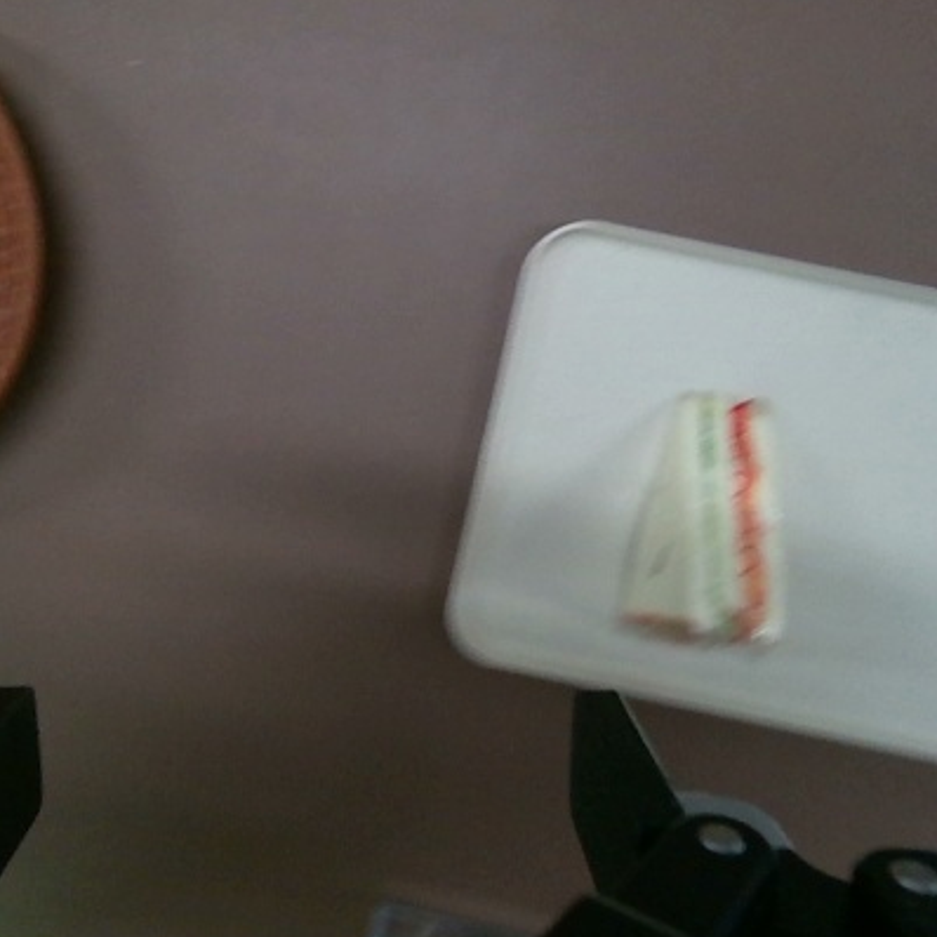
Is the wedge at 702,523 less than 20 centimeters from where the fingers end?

No

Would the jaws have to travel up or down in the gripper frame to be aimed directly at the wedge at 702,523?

Down

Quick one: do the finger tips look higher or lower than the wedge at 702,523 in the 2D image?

Lower

